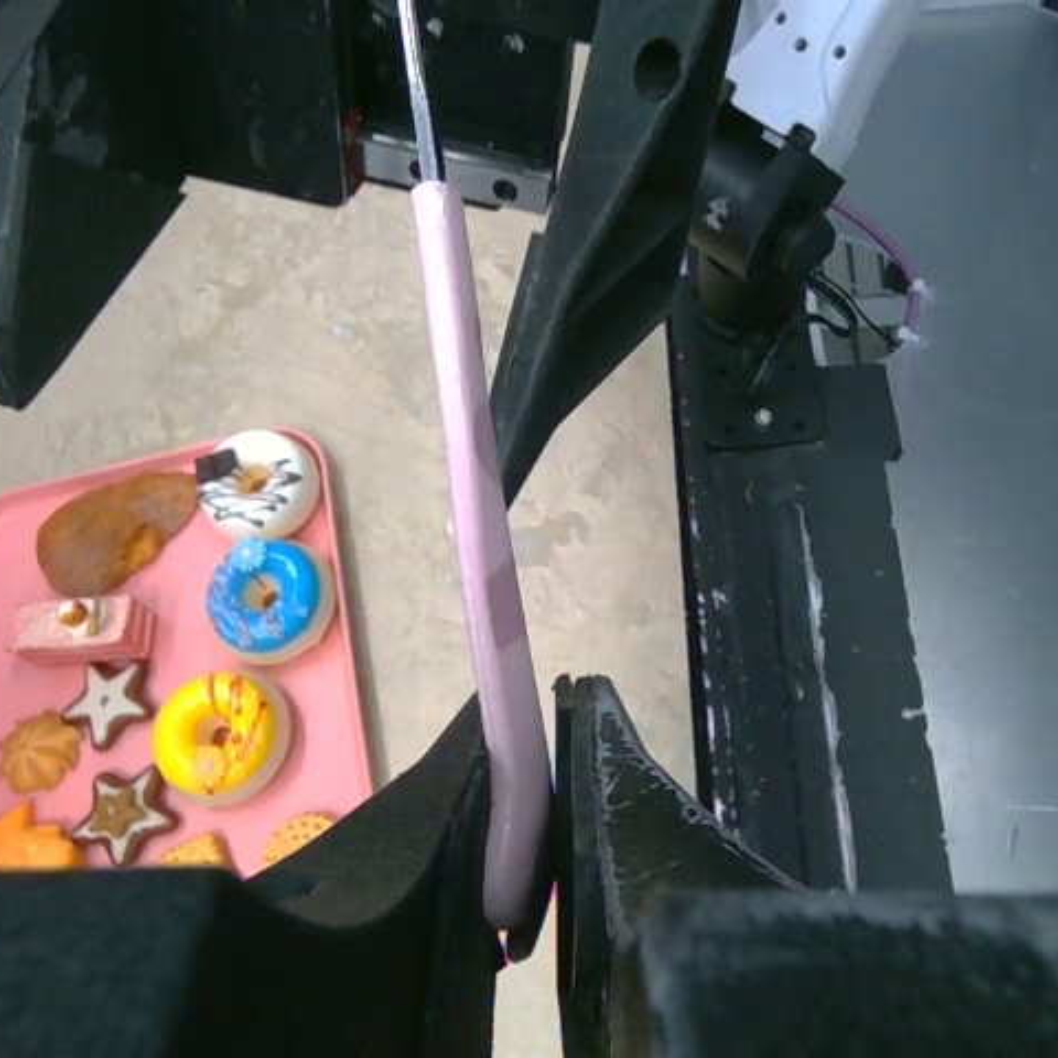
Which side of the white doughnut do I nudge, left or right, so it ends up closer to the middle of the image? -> left
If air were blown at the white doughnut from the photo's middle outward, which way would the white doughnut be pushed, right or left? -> left
